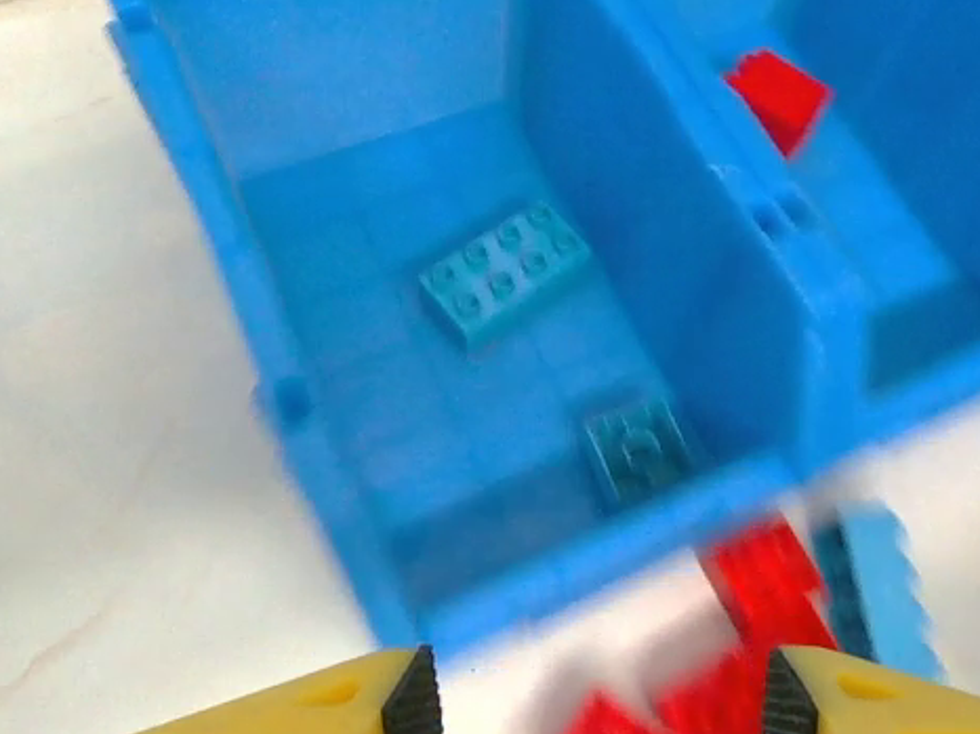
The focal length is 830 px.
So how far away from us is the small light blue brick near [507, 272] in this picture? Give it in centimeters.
It's roughly 32 centimeters from the lens.

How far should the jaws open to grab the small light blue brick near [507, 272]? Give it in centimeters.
Best guess: 4 centimeters.

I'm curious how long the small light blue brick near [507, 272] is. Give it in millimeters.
Estimated 64 millimeters.

